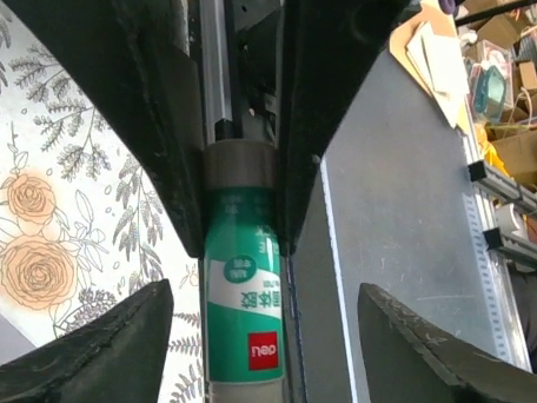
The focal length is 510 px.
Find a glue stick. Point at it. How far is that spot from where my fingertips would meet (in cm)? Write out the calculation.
Where the fingertips would meet: pixel (263, 294), depth: about 14.9 cm
Glue stick: pixel (245, 371), depth: about 12.2 cm
Forward = object depth - fingertip depth = 12.2 - 14.9 = -2.7 cm
Right of the fingertips: about -0.4 cm
Down from the fingertips: about 1.5 cm
Straight-line distance = sqrt(forward^2 + right^2 + down^2) = sqrt((-2.7)^2 + (-0.4)^2 + 1.5^2) = 3.1 cm
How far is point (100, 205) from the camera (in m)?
0.307
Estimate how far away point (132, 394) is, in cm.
10.6
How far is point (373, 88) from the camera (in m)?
0.625
